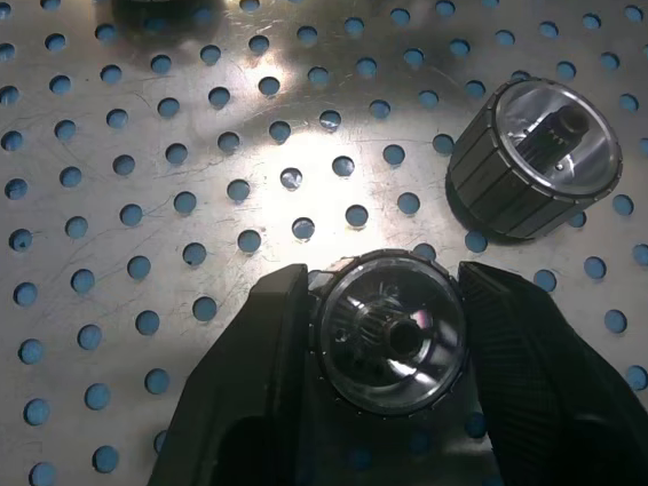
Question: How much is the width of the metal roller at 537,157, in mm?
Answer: 33 millimeters.

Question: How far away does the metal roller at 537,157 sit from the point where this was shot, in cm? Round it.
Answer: 11 centimeters.

